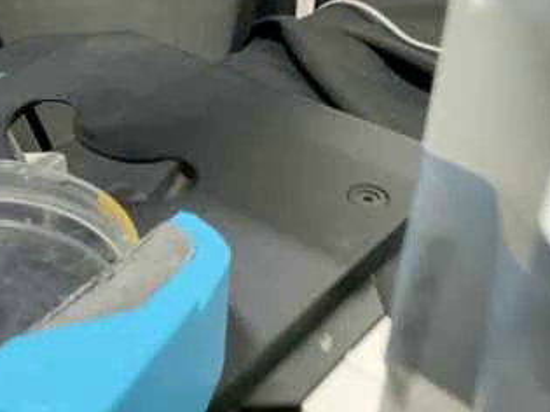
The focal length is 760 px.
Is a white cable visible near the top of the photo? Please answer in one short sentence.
Yes, a white cable is visible near the top.
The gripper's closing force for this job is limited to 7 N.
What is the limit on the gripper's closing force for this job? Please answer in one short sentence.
The closing force is limited to 7 N.
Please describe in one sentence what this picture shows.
The picture is a close-up of a flat, dark platform with a curved cut-out, with a clear round dish and a gripper finger at the lower left, a blurred translucent object at the right, and dark fabric behind.
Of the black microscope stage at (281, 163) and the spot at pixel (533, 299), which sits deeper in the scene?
the black microscope stage at (281, 163)
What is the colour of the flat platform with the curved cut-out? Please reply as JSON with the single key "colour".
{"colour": "black"}
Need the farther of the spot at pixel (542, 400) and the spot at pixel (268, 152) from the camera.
the spot at pixel (268, 152)
